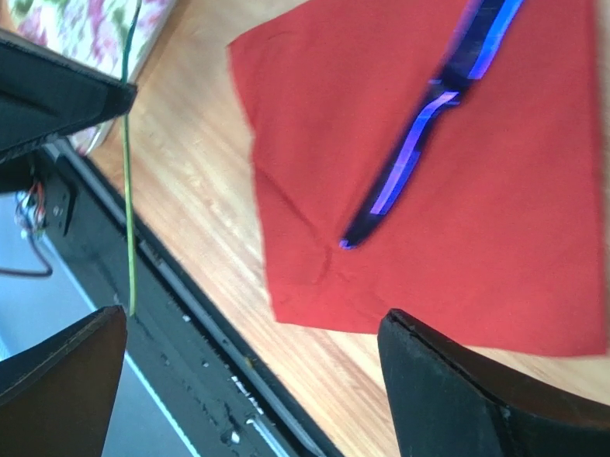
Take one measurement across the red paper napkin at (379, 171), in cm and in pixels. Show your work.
Physical size ≈ 19.7 cm
Edge pixels: (254, 175), (600, 164)
Size in the image = √((600 − 254)² + (175 − 164)²) = 346 px
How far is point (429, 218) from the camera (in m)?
0.263
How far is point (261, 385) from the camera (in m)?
0.406
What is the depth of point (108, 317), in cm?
13.6
